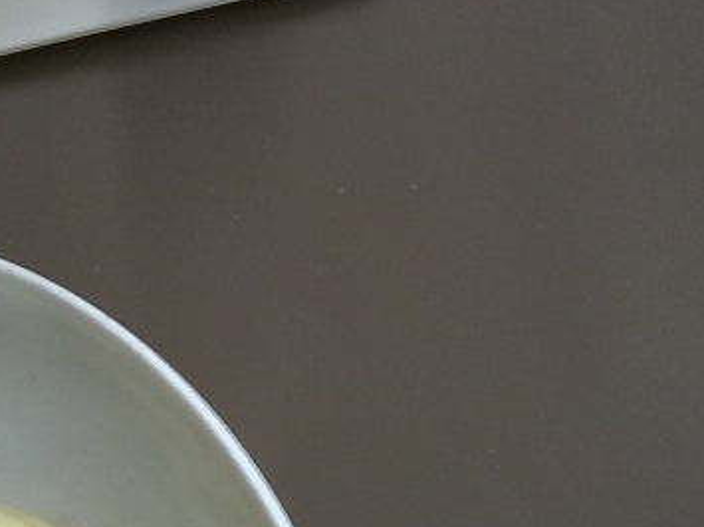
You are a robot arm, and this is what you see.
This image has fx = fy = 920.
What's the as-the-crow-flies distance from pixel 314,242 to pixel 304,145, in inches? 1.4 in
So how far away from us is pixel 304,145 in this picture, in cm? 34.4 cm
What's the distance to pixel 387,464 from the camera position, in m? 0.335 m
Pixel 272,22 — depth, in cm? 34.8 cm
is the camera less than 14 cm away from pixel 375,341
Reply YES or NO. NO
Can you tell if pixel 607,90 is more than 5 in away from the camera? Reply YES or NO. YES
